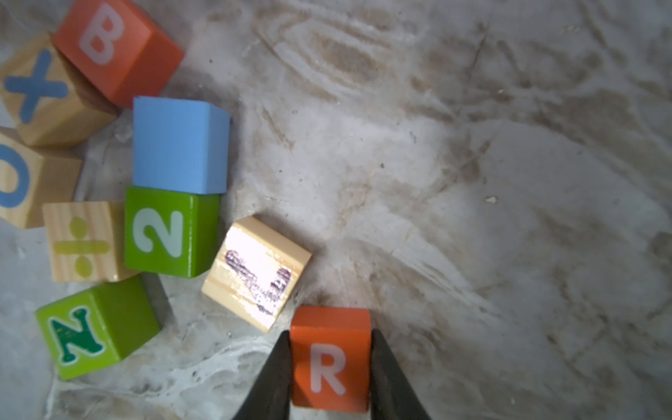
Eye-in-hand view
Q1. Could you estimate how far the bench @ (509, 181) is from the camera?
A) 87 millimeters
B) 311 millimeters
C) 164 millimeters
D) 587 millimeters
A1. A

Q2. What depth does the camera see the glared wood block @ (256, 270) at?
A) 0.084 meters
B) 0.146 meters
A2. A

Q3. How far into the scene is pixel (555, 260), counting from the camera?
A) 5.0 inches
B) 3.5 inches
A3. B

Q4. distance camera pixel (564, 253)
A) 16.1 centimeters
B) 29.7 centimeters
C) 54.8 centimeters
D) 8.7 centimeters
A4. D

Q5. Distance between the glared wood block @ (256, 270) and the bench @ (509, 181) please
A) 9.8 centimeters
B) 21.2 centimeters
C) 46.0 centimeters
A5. A

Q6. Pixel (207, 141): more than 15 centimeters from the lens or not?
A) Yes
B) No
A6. B

